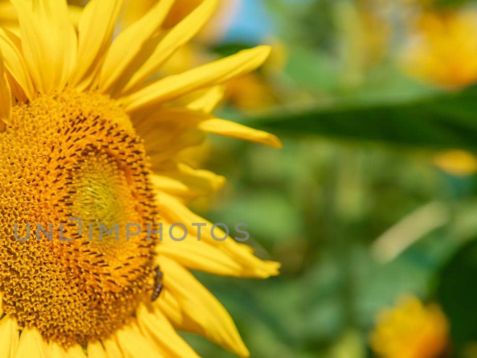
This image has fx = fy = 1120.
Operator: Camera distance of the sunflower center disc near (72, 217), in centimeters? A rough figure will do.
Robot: The depth is 46 cm.
